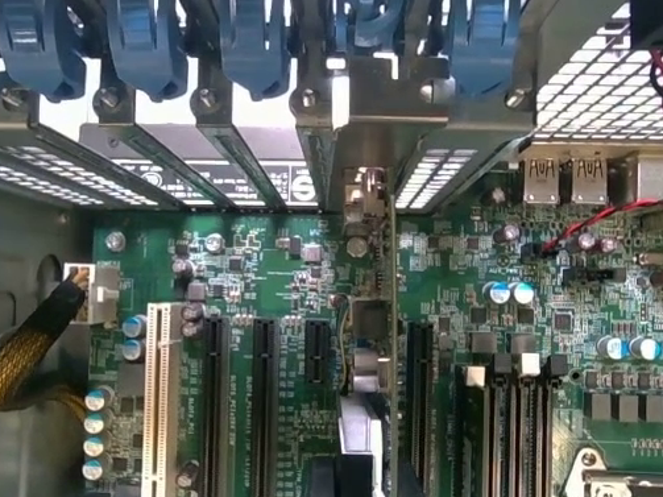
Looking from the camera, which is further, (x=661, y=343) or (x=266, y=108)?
(x=661, y=343)

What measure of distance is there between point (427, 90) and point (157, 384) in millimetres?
152

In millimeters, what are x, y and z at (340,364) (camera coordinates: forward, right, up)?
(208, 4, -47)

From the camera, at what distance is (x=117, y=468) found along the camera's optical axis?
20.5cm

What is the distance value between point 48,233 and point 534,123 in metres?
0.177

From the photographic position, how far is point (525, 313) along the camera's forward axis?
0.209 m

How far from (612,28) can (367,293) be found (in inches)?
5.04

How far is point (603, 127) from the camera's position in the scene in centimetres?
16.7

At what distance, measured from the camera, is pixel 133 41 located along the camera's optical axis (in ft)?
0.305

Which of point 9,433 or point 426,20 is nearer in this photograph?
point 426,20

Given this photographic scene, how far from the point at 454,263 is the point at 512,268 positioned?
0.023 m

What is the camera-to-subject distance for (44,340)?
0.149m

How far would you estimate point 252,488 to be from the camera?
0.203 m

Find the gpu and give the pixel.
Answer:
(367,350)

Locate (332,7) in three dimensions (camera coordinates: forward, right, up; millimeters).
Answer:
(100, 0, 46)

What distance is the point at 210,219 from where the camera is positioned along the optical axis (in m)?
0.215

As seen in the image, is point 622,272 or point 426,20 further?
point 622,272

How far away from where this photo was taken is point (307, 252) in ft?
0.698
